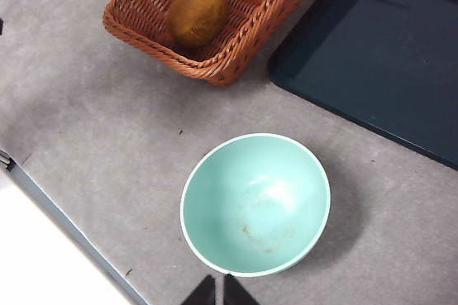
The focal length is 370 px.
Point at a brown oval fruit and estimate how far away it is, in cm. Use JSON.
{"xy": [197, 18], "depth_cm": 39.7}
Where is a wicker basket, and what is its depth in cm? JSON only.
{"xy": [227, 50], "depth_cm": 34.9}
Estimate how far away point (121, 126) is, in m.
0.441
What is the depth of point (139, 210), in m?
0.390
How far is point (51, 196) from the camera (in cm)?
43.6
